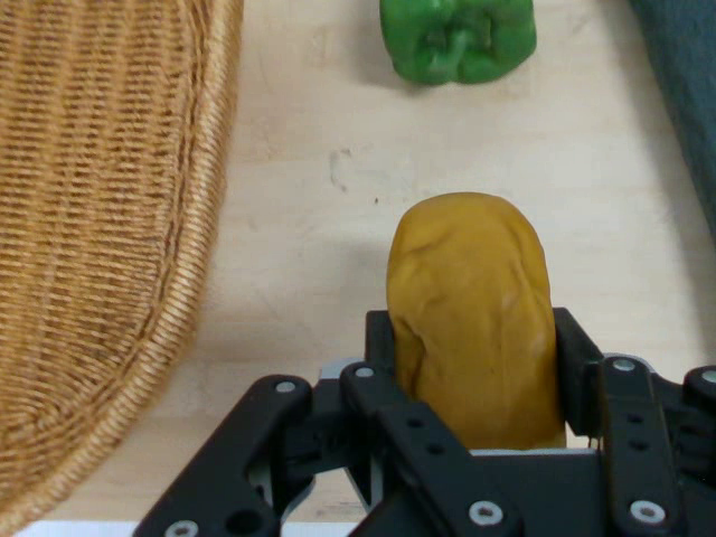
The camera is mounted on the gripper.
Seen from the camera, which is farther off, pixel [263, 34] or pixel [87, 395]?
Pixel [263, 34].

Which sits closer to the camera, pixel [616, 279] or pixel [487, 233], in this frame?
Pixel [487, 233].

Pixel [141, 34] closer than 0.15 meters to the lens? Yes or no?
No.

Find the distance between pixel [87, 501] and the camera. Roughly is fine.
0.30 meters.

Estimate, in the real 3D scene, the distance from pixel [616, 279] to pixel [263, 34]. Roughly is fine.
0.21 meters.

